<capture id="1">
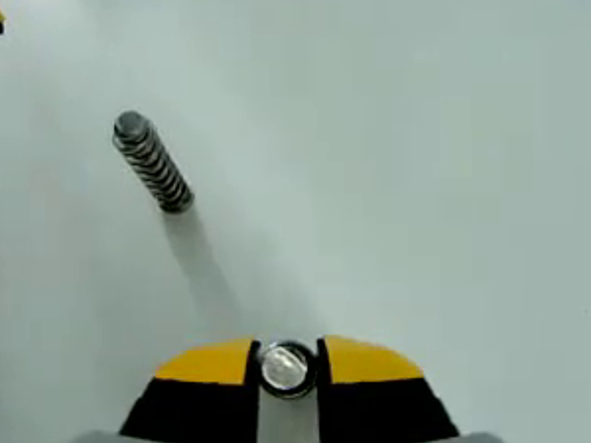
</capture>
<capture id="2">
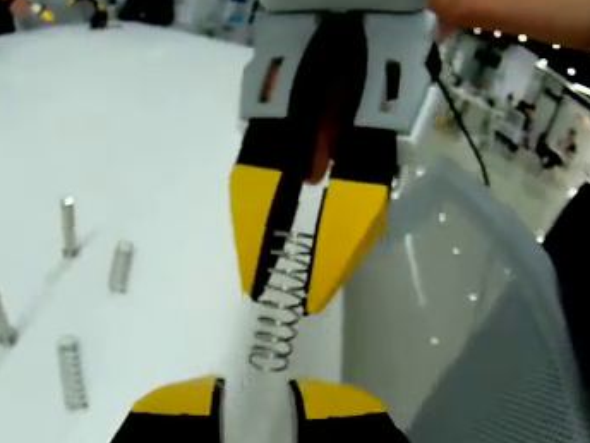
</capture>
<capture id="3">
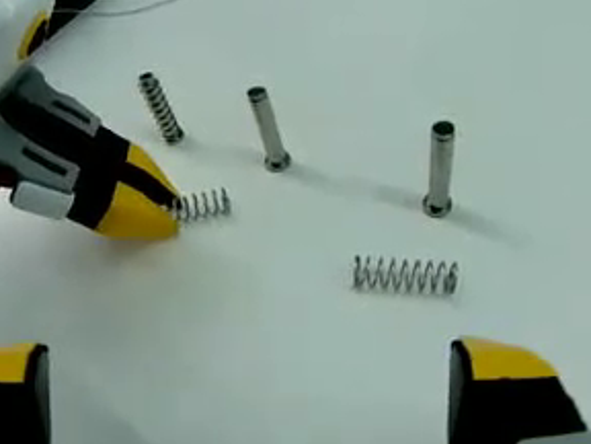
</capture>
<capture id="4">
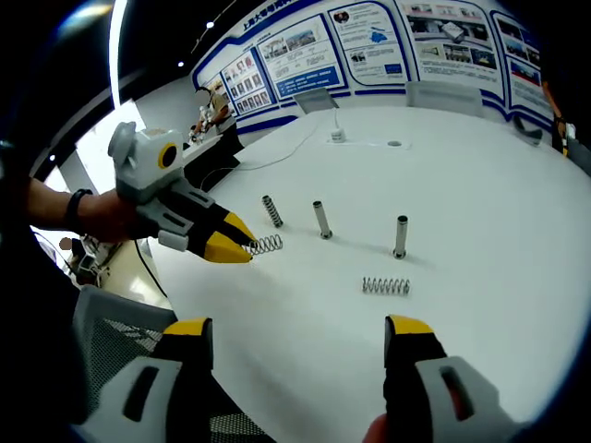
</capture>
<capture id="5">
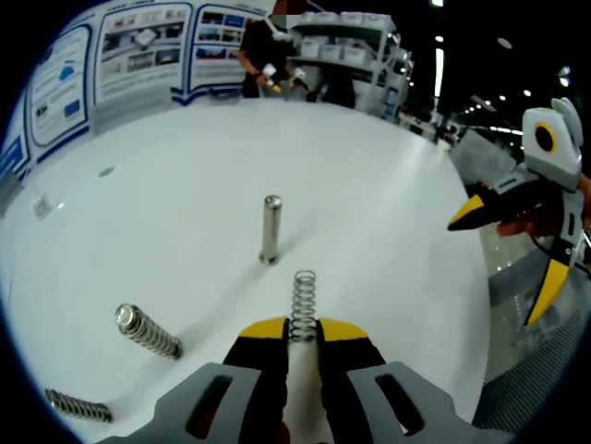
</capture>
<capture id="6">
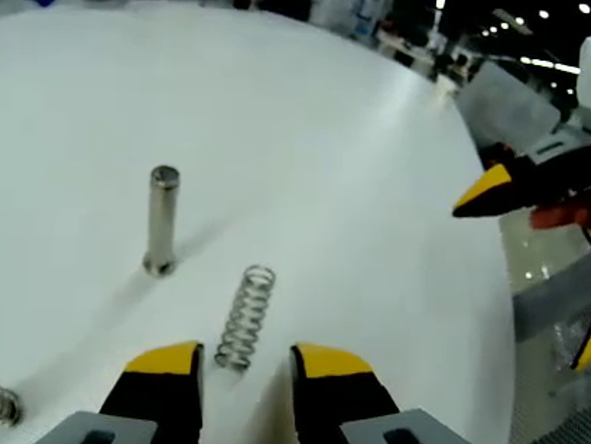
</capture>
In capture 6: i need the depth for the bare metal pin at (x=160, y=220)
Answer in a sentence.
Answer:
The distance from the camera to the bare metal pin at (x=160, y=220) is 11.5 cm.
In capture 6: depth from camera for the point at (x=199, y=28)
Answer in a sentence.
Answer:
Looking through the camera, the point at (x=199, y=28) is about 56.7 cm away.
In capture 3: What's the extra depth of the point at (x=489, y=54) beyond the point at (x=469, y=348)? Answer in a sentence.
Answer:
Relative to the camera, the point at (x=489, y=54) is deeper than the point at (x=469, y=348) by 19.8 cm.
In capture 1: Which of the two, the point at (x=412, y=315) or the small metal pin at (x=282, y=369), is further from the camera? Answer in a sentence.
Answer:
Measured from the camera, the farther of the point at (x=412, y=315) and the small metal pin at (x=282, y=369) is the point at (x=412, y=315).
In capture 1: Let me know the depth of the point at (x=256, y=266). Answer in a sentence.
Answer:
The point at (x=256, y=266) has a depth from the camera of 16.9 cm.
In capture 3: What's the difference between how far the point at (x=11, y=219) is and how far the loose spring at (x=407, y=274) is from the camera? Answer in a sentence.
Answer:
The depth gap between the loose spring at (x=407, y=274) and the farther point at (x=11, y=219) is 8.4 cm.
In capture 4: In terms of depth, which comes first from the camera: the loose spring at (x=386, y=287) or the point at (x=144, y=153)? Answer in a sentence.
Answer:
Between the loose spring at (x=386, y=287) and the point at (x=144, y=153), the lens is nearest to the point at (x=144, y=153).
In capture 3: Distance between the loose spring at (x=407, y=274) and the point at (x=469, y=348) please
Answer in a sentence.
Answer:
The 3D distance between the loose spring at (x=407, y=274) and the point at (x=469, y=348) comes to 10.2 cm.
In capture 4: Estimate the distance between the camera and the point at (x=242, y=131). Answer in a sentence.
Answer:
The distance between the lens and the point at (x=242, y=131) is 344.0 cm.
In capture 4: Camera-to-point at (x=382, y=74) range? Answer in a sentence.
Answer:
The point at (x=382, y=74) appears at a camera distance of 143.1 cm.
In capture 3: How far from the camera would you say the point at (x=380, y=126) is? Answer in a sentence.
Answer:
The distance between the camera and the point at (x=380, y=126) comes out to 28.3 cm.
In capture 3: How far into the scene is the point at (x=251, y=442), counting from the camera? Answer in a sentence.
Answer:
The distance between the lens and the point at (x=251, y=442) is 17.6 cm.
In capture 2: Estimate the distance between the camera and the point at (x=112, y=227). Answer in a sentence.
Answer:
Along the camera's viewing axis, the point at (x=112, y=227) is 32.4 cm out.
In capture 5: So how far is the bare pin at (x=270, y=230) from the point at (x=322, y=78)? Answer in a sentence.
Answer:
The actual distance between the bare pin at (x=270, y=230) and the point at (x=322, y=78) is close to 339.0 cm.
